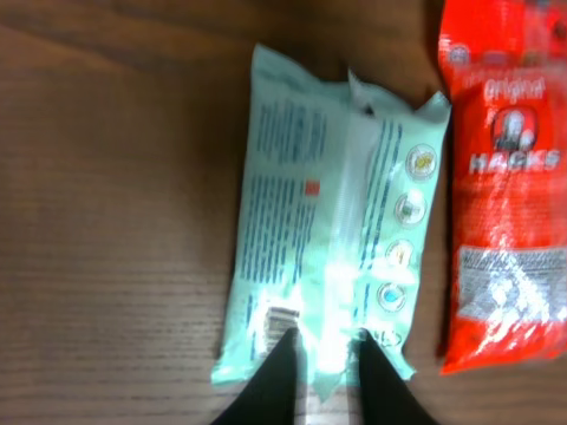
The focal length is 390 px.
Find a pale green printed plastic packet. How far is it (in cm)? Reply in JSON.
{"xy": [345, 149], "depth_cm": 14.4}
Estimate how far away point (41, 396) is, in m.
0.155
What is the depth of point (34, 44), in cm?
14.5
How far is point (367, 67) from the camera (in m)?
0.167
